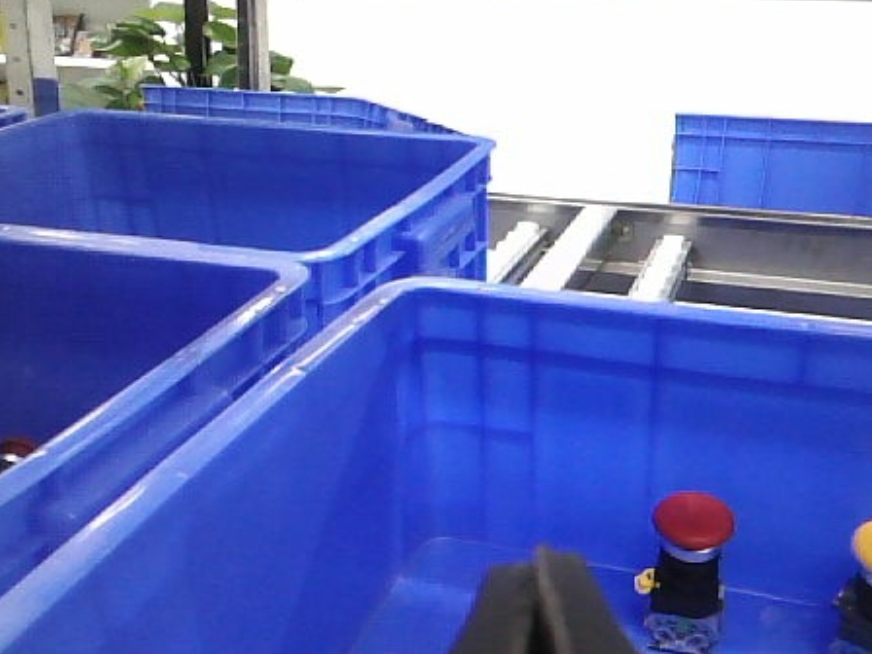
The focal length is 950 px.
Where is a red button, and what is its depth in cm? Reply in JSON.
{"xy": [693, 518], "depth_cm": 43.6}
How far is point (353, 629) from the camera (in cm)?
46.3
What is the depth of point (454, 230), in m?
0.676
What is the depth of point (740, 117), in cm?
125.2
